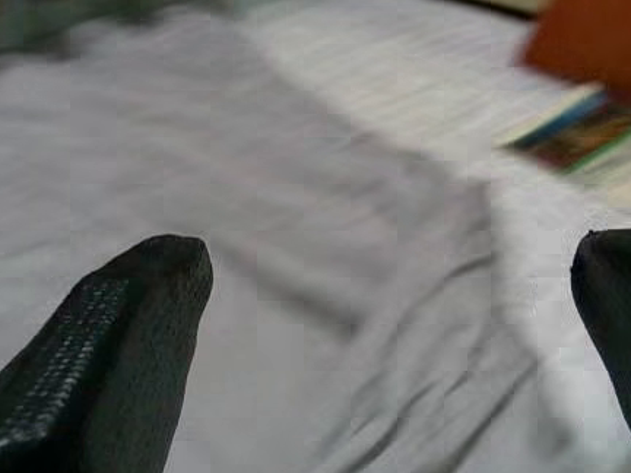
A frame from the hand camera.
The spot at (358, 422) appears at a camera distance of three hundred forty-three millimetres.
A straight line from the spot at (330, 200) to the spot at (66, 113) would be four hundred thirty millimetres long.
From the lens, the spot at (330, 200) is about five hundred eighty-eight millimetres away.
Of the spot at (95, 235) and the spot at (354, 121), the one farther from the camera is the spot at (354, 121).
